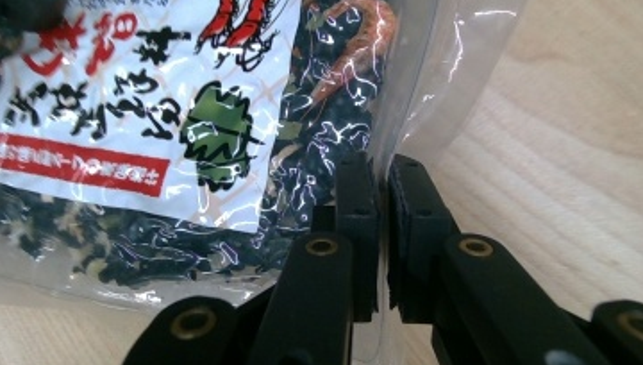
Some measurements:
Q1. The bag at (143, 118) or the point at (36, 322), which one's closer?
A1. bag at (143, 118)

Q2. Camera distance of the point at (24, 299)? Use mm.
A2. 155

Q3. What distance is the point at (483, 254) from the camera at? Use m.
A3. 0.07

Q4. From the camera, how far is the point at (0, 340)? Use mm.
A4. 155

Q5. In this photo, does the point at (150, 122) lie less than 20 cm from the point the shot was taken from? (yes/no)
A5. Yes

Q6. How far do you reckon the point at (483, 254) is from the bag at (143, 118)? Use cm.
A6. 11

